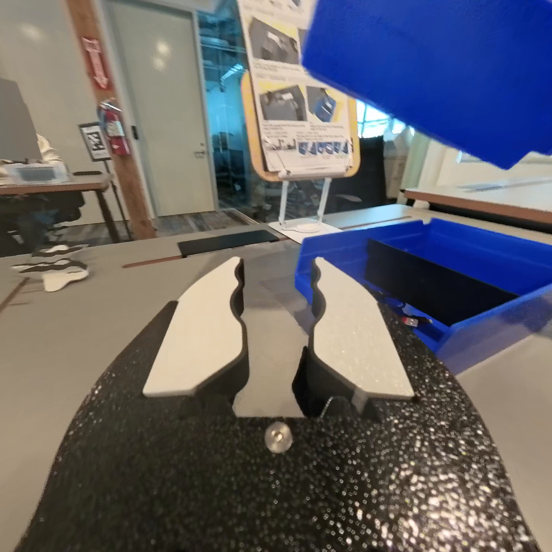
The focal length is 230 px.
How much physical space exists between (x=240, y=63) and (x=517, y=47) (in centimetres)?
438.6

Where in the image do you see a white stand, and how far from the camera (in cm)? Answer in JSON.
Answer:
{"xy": [284, 201], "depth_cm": 64.1}

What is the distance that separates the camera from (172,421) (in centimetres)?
5.6

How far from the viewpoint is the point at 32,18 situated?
2318 millimetres

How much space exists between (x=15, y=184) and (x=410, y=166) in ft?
15.663

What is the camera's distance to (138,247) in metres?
0.580

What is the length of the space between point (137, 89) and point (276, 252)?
3709mm

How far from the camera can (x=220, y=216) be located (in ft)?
11.789

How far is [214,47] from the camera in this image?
316.3 centimetres

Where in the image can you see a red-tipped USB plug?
(410, 321)

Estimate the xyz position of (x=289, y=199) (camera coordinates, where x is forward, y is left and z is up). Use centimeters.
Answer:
(352.3, -19.9, 116.6)

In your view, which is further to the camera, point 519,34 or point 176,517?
point 519,34

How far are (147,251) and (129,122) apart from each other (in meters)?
3.410

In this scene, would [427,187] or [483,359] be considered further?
[427,187]

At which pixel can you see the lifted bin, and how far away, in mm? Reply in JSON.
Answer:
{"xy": [433, 71], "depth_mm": 221}

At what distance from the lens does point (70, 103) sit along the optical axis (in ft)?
8.759

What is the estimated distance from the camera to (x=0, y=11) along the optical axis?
2.222m

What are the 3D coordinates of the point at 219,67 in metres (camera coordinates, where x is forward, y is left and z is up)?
(3.271, 0.798, 2.946)

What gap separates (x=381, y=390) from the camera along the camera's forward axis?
0.063 m

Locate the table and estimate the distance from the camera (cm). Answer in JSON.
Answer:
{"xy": [74, 328], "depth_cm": 31.3}

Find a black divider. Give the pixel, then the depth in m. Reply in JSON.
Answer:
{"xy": [430, 283], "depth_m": 0.308}

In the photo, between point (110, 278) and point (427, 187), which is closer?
point (110, 278)
